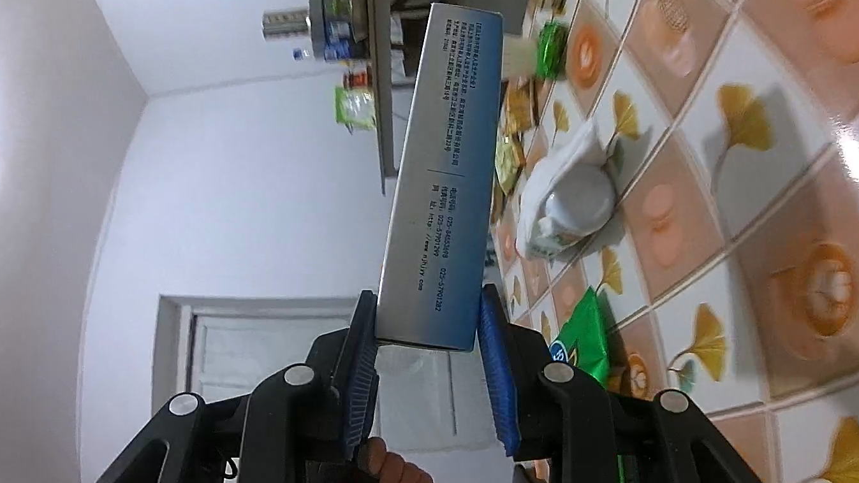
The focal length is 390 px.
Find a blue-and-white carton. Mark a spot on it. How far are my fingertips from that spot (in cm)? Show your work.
Where the fingertips would meet: at (427, 312), depth ≈ 12.9 cm
Blue-and-white carton: at (430, 283), depth ≈ 11.2 cm
Ahead = object depth − fingertip depth = 11.2 − 12.9 = -1.7 cm
Right of the fingertips ≈ 0.1 cm
Down from the fingertips ≈ -1.4 cm
Total distance = √(ahead² + right² + down²) = √((-1.7)² + 0.1² + (-1.4)²) = 2.2 cm
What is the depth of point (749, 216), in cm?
15.5
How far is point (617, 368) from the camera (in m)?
0.291
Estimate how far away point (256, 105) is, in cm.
255.2
